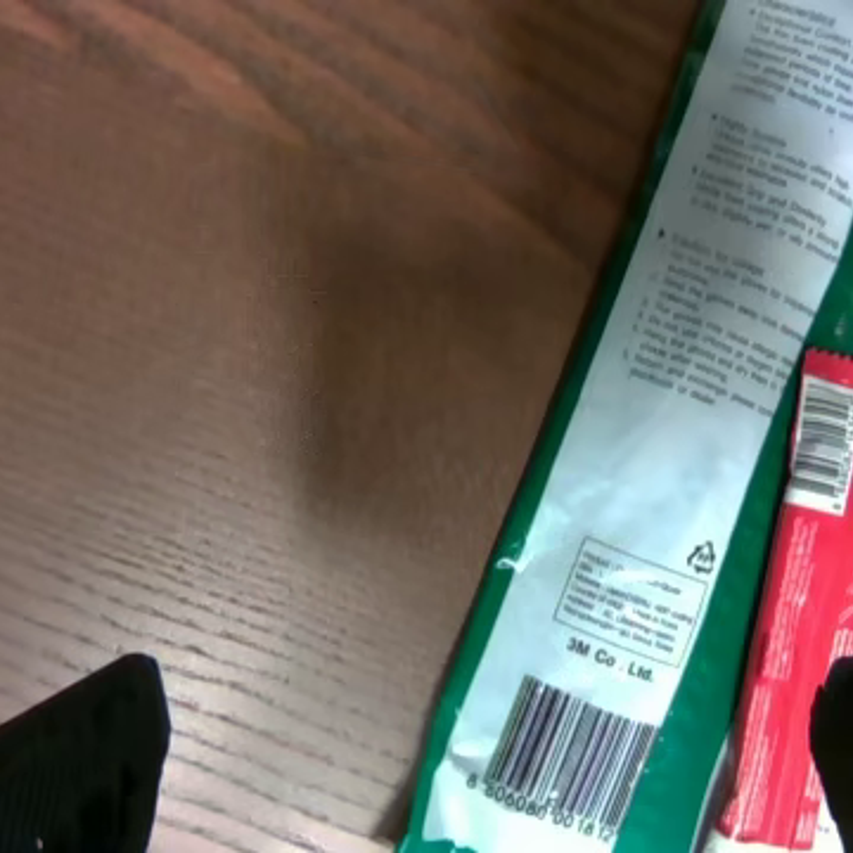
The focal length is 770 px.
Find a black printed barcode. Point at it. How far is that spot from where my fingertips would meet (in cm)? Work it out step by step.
Where the fingertips would meet: at (478, 699), depth ≈ 9.5 cm
Black printed barcode: at (569, 754), depth ≈ 19.1 cm
Forward = object depth - fingertip depth = 19.1 - 9.5 = 9.6 cm
Right of the fingertips ≈ 2.2 cm
Down from the fingertips ≈ 4.8 cm
Straight-line distance = √(forward² + right² + down²) = √(9.6² + 2.2² + 4.8²) = 11.0 cm
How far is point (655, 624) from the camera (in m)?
0.192
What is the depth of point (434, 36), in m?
0.197
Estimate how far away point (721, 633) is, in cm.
19.2
